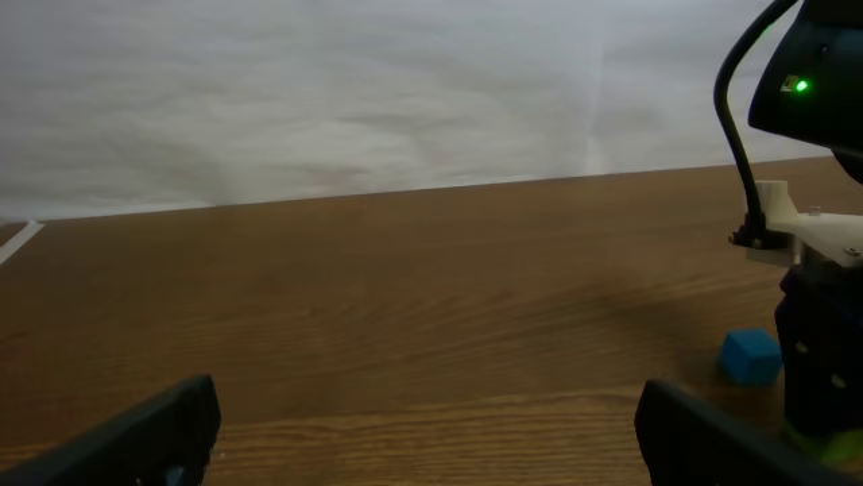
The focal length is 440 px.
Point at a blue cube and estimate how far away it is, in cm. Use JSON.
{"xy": [750, 346], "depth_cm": 30.0}
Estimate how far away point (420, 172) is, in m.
0.628
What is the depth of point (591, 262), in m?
0.449
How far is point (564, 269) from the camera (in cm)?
44.3
